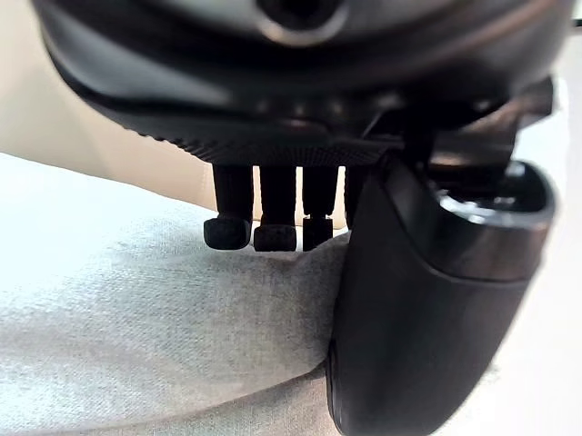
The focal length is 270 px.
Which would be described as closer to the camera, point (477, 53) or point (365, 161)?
point (477, 53)

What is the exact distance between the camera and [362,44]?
1.47 inches

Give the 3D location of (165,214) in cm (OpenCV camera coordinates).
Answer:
(-6.8, -0.9, 13.5)

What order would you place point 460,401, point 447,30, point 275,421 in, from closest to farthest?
point 447,30 < point 460,401 < point 275,421

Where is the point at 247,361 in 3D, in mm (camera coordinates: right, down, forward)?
(-15, 36, 77)

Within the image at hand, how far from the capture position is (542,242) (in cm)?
4.7

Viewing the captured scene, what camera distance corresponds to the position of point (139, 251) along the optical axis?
0.337 ft

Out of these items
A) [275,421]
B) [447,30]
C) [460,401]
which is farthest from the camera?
[275,421]

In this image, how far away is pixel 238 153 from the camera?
0.071m

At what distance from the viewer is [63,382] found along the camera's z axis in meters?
0.076

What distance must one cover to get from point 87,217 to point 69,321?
0.069 m

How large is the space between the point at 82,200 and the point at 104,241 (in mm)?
46

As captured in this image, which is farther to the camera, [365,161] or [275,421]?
[275,421]

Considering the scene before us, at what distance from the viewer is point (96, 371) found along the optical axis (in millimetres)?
77

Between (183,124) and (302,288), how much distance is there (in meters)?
0.050

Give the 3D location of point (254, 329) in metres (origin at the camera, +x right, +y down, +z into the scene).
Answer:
(-0.014, 0.028, 0.077)

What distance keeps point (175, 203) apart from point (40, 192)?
2.75 inches

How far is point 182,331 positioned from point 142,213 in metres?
0.079

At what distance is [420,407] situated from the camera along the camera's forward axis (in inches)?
2.38

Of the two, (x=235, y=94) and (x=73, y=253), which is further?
(x=73, y=253)

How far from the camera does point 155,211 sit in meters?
0.136

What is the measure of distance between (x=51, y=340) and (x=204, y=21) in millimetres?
95

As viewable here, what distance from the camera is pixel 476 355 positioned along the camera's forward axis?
53 millimetres
